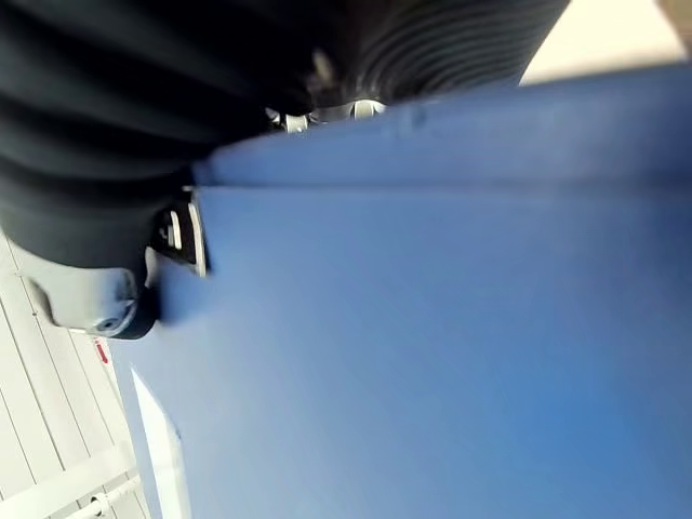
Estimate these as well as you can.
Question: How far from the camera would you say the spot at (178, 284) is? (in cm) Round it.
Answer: It's about 9 centimetres away.

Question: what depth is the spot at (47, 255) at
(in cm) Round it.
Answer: 7 centimetres.

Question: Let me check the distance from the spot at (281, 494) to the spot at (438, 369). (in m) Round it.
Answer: Best guess: 0.07 metres.

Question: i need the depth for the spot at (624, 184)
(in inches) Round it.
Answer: Estimated at 1 inch.

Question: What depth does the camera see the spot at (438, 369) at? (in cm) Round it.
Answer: About 5 centimetres.

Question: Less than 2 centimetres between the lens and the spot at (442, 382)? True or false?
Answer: False

